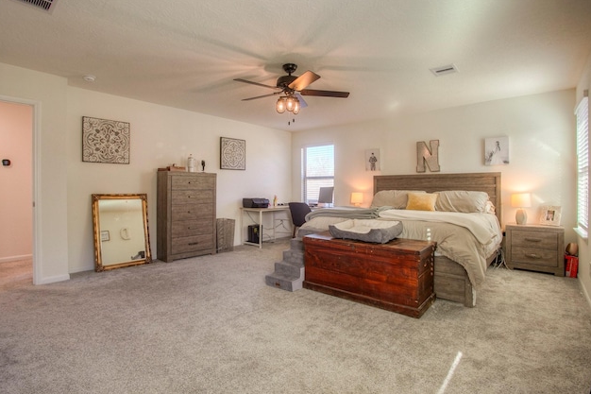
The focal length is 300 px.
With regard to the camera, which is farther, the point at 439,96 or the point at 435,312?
the point at 439,96

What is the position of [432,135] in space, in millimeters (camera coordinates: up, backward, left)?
(1088, -5255, -2432)

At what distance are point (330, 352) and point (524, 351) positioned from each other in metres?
1.35

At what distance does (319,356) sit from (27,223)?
5466 mm

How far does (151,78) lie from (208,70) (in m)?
0.84

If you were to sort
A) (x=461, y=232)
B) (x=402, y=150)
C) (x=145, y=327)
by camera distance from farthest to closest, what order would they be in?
(x=402, y=150) > (x=461, y=232) > (x=145, y=327)

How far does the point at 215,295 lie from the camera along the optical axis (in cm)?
317

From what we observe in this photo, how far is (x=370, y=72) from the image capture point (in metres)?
3.46

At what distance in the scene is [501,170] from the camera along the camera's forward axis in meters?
4.63

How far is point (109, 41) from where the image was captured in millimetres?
2751

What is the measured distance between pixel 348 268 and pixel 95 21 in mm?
3146

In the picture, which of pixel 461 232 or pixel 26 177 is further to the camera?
pixel 26 177

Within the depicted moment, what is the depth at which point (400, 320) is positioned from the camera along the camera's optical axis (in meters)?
2.55

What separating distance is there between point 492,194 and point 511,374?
351cm

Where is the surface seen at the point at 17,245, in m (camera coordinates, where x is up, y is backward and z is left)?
(-0.78, -4.79, 4.52)

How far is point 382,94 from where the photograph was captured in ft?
14.2

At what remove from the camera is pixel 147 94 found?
4.36 m

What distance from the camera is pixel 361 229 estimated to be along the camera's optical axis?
10.2 ft

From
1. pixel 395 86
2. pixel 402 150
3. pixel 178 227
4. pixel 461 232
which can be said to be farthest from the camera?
pixel 402 150

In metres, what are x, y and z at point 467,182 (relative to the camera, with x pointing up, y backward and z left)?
(0.23, -4.85, -2.81)

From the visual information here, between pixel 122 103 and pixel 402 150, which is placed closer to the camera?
pixel 122 103

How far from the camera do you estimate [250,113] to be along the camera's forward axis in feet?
17.7

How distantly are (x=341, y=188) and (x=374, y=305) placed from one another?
3839 mm
